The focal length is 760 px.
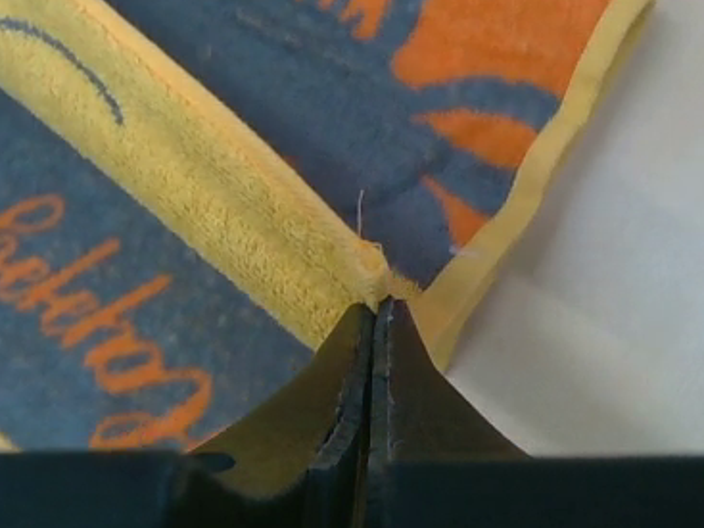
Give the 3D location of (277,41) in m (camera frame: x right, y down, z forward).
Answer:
(-0.028, -0.083, 0.280)

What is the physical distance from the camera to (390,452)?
7.8cm

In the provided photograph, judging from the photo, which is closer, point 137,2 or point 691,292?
point 691,292

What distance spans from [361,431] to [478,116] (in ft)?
0.605

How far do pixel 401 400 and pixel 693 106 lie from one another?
0.185 m

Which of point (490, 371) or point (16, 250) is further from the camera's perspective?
point (16, 250)

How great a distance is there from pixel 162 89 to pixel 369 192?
0.340ft

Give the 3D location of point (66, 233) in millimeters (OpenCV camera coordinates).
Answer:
(-113, -12, 308)

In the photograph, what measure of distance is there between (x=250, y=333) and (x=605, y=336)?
0.125m

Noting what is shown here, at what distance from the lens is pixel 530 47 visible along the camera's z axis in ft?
0.806

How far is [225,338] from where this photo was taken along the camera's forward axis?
284mm

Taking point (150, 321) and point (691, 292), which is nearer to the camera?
point (691, 292)

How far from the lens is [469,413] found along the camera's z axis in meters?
0.090

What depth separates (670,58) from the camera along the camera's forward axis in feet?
0.772

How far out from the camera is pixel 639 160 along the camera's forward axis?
0.238 metres

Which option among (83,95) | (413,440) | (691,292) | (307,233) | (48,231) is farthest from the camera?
(48,231)

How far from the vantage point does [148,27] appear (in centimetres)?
29.8

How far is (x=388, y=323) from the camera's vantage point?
0.128 meters

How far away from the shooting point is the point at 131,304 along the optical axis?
0.297 metres

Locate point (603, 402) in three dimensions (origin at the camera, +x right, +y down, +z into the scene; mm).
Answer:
(81, 44, 241)

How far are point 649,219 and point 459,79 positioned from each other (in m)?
0.079

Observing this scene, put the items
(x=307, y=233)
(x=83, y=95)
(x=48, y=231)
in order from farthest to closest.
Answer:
(x=48, y=231), (x=83, y=95), (x=307, y=233)
